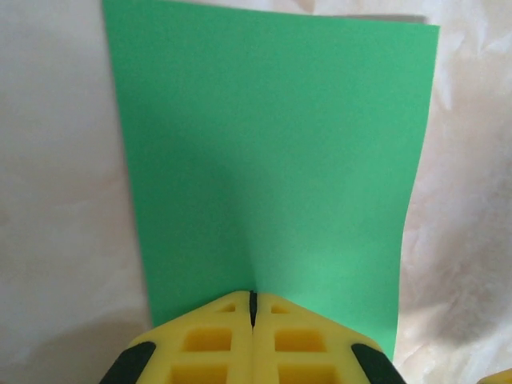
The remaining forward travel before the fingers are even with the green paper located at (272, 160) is 0.5 inches.
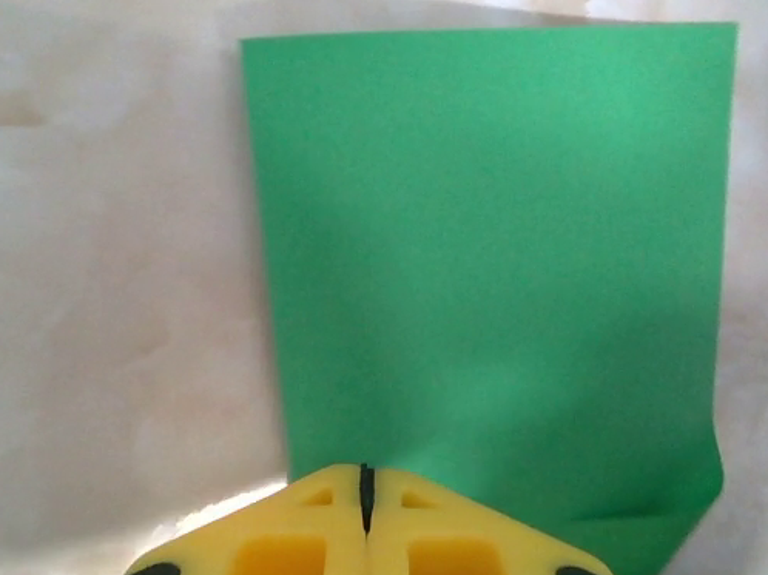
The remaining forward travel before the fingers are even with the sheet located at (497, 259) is 1.1 inches.
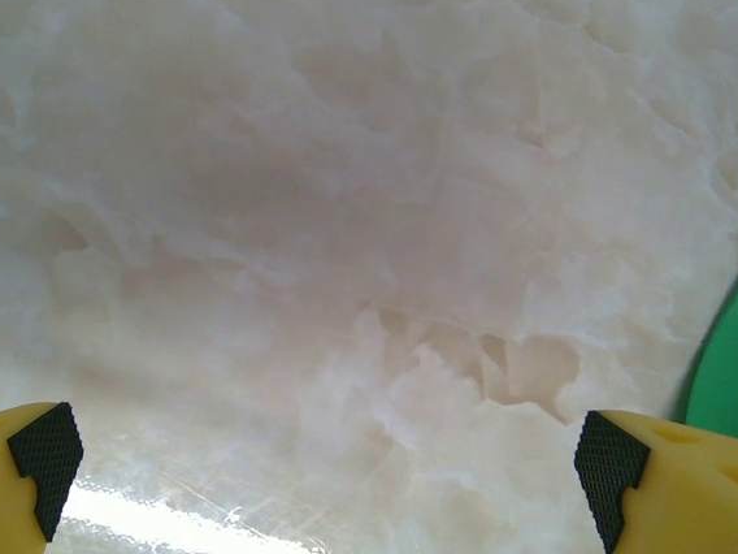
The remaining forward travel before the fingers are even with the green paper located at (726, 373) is 3.0 inches.
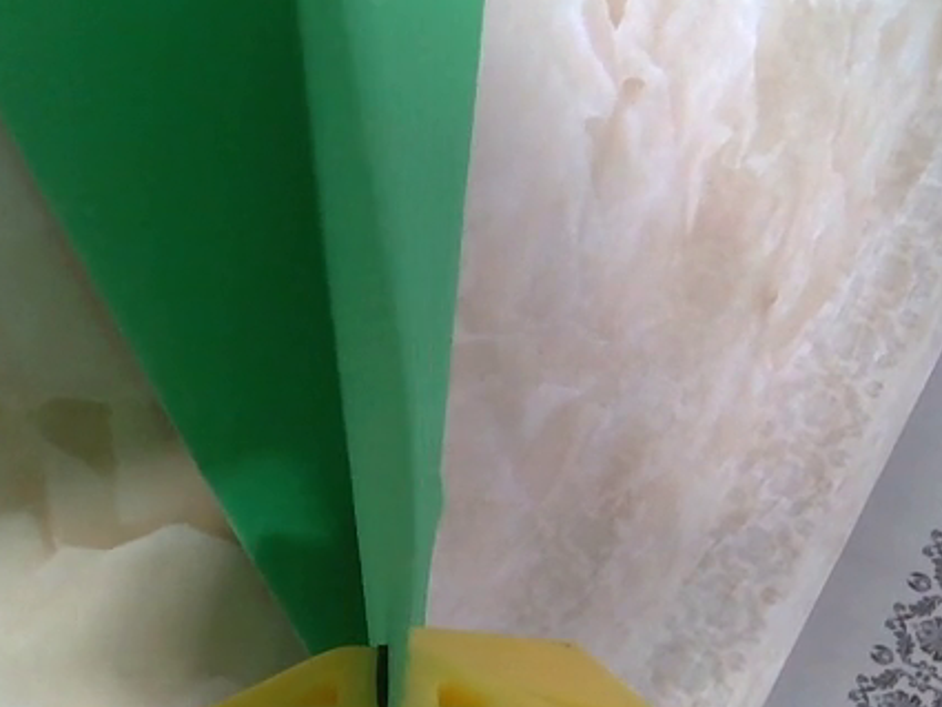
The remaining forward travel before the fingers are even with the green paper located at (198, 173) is 1.2 inches.
